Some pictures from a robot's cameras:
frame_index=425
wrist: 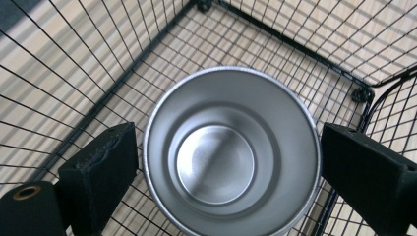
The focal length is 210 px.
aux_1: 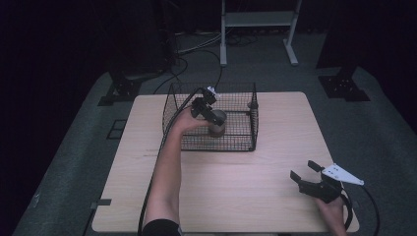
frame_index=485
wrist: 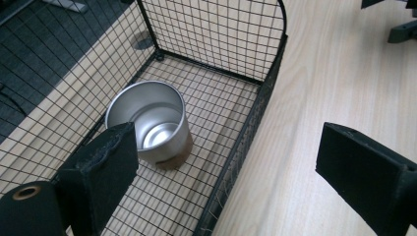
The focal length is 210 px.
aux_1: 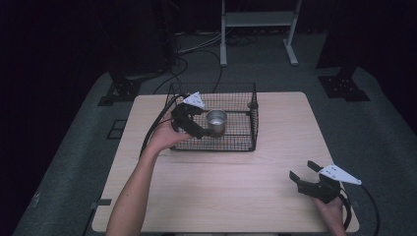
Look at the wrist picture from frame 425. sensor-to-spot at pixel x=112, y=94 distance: 19.4 centimeters.
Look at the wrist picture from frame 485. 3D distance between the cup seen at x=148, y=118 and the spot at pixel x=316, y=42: 30.2 centimeters.
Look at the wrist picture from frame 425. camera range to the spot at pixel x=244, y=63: 21.4 centimeters.
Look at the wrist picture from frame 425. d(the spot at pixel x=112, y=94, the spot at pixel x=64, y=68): 5.8 centimeters.
